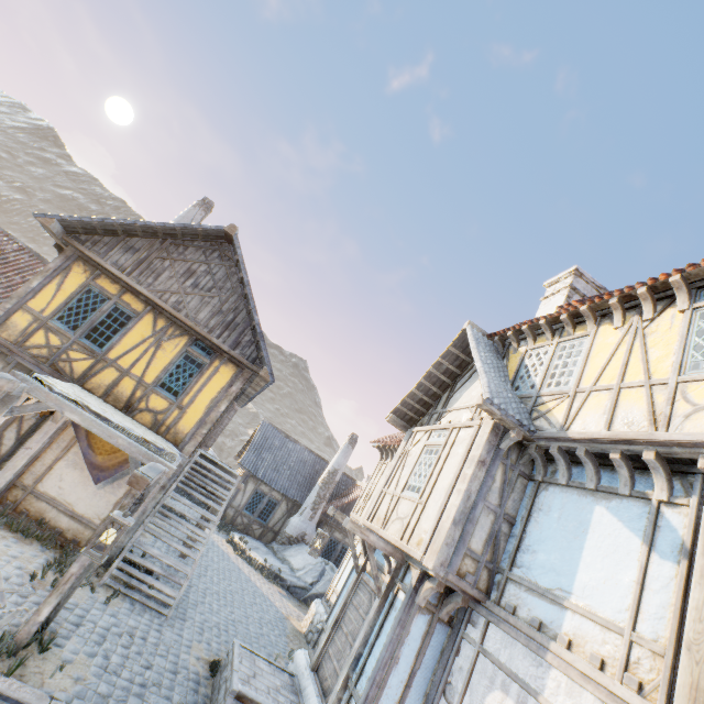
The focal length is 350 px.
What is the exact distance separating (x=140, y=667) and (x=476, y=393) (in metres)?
8.73

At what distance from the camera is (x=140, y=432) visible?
24.9 feet

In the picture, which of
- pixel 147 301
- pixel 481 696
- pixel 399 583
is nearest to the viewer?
pixel 481 696

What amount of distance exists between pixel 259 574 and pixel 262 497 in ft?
17.7

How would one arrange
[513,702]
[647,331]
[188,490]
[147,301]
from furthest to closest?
[188,490]
[147,301]
[647,331]
[513,702]

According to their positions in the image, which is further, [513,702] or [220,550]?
[220,550]

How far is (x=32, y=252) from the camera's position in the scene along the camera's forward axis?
13.5 m

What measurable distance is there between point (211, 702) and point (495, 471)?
6731 mm

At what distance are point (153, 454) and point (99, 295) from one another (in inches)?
217

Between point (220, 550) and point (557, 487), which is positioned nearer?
point (557, 487)

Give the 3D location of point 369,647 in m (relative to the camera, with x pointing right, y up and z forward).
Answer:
(0.31, -5.42, 6.46)

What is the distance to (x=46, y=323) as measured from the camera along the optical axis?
902 cm

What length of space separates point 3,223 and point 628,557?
107053 millimetres

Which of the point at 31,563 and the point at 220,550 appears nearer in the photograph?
the point at 31,563

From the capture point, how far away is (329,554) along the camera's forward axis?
20.4 meters

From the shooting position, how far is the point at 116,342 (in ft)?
31.1

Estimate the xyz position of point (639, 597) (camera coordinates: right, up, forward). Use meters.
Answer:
(3.62, -3.10, 4.43)

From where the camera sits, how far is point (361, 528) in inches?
278

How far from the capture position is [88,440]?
28.8 feet

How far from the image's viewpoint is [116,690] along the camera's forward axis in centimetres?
555

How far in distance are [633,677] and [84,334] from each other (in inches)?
483

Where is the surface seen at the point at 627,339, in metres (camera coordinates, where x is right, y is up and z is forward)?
(4.97, 0.23, 6.35)

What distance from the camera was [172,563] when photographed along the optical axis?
29.9 feet
